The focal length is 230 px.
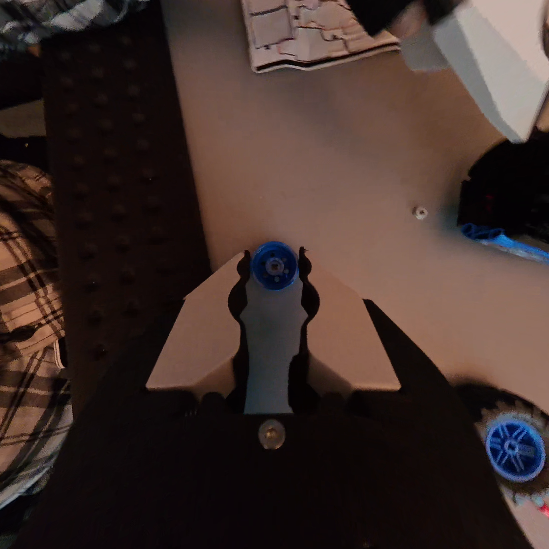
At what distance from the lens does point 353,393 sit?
6.2 centimetres

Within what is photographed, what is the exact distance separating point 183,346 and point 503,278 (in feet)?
0.682

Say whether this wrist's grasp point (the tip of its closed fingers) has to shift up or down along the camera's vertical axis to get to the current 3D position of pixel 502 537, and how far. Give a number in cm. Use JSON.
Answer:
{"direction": "down", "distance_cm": 6.0}

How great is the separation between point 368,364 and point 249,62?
0.241 meters

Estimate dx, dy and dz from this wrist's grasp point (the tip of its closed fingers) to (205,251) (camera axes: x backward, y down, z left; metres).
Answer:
(-0.013, -0.002, 0.050)

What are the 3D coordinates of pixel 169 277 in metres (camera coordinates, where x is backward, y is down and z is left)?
(-0.148, 0.002, 0.068)

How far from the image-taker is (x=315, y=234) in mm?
169

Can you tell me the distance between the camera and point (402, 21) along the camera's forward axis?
0.324 ft

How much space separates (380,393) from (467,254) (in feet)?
0.511

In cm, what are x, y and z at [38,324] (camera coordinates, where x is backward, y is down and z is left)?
(-16.5, 3.5, 16.9)

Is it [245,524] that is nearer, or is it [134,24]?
[245,524]

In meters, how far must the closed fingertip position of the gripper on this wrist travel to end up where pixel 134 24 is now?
0.207

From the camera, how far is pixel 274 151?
0.589ft

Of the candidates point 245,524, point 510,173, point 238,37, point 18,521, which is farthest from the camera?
point 18,521

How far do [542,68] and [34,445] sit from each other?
0.375m

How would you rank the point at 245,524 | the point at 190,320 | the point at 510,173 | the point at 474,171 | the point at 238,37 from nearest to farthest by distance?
the point at 245,524, the point at 190,320, the point at 510,173, the point at 474,171, the point at 238,37

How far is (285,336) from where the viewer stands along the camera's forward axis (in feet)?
0.526

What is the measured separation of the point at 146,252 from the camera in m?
0.150

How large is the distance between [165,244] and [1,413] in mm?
162

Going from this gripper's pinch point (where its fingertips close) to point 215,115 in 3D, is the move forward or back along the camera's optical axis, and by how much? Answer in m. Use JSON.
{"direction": "forward", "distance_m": 0.033}

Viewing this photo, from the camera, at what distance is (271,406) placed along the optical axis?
0.154m

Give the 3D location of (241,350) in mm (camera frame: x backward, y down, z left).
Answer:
(-74, 24, 11)

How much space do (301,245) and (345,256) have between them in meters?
0.033

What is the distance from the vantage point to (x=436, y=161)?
6.83 inches

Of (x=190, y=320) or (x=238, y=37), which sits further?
(x=238, y=37)

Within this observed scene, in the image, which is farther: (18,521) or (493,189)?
(18,521)

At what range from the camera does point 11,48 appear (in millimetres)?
176
